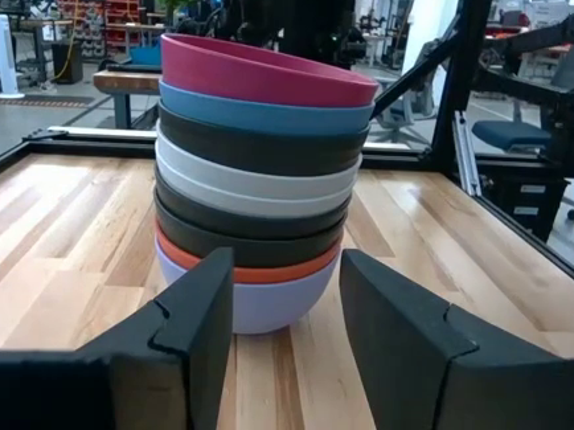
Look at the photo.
Calculate the end-effector-frame translation, excluding approach, that aligns the gripper with the red bowl near x=213, y=66.
A: left: 3.2 centimetres, then down: 4.2 centimetres
B: right: 3.2 centimetres, then down: 4.2 centimetres
C: right: 3.2 centimetres, then up: 4.2 centimetres
D: left: 3.2 centimetres, then up: 4.2 centimetres
D
Tell me whether the light blue bowl near x=221, y=111 is above or below the gripper axis in the wrist view, and how far.
Up: 1.9 centimetres.
Is the light blue bowl near x=221, y=111 located at the right of the gripper, in this picture?
A: No
B: Yes
A
How far must I push the gripper forward so the fingertips line up with the red bowl near x=213, y=66?
A: 13.3 centimetres
B: 6.5 centimetres
A
if the hand moves 17 centimetres straight ahead, does it still fall short of the light blue bowl near x=221, y=111
A: No
B: Yes
A
